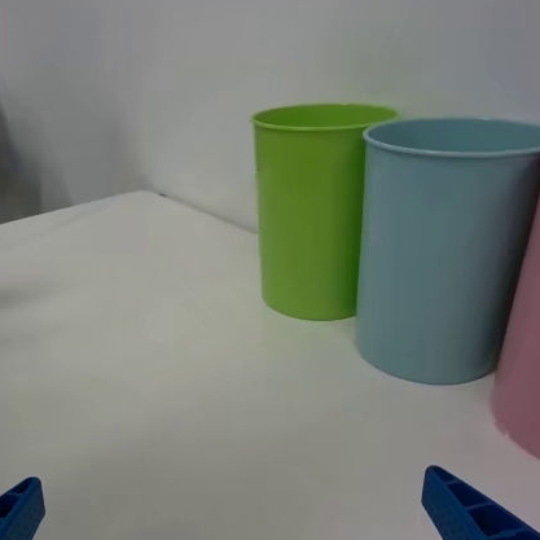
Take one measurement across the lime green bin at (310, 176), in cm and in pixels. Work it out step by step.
Real size ≈ 25.9 cm
Edges: (324, 105), (324, 319)
Size in pixels = 319 - 105 = 214 px
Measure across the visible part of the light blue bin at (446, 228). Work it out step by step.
Real size ≈ 25.9 cm
Edges: (445, 382), (456, 119)
Size in pixels = √((456 - 445)² + (382 - 119)²) = 263 px
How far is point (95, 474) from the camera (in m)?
0.420
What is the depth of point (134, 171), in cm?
111.7
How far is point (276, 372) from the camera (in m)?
0.524
